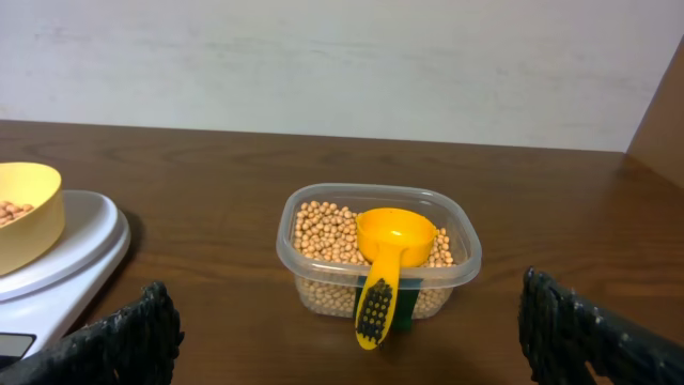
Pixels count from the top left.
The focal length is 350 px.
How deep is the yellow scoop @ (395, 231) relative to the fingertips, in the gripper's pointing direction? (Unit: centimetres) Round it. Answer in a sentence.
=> The along-axis distance from the fingertips to the yellow scoop @ (395, 231) works out to 19 cm.
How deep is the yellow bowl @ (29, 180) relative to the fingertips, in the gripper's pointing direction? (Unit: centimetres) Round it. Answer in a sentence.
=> The along-axis distance from the fingertips to the yellow bowl @ (29, 180) works out to 21 cm.
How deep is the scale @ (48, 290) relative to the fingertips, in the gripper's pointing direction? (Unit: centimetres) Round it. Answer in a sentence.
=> The along-axis distance from the fingertips to the scale @ (48, 290) works out to 14 cm.
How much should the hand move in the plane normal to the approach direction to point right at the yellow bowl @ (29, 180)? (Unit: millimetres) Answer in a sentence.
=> The alignment correction needed for the yellow bowl @ (29, 180) in the gripper's own frame is 278 mm to the left and 48 mm down.
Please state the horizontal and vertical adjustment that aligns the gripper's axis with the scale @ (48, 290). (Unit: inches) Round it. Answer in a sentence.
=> To center the scale @ (48, 290) on the tool axis, the gripper moves 9 in to the left and 4 in down.
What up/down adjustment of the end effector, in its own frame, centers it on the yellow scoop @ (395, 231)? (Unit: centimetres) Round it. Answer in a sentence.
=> The up/down move of the end effector in its own frame that lines it up with the yellow scoop @ (395, 231) is 9 cm down.
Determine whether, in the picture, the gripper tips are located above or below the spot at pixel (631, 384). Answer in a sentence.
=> The gripper tips appear above the spot at pixel (631, 384) in the picture.
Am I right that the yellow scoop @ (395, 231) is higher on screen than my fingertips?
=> Yes.
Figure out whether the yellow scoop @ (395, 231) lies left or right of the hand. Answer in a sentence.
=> To grasp the yellow scoop @ (395, 231), the jaws have to slide right.
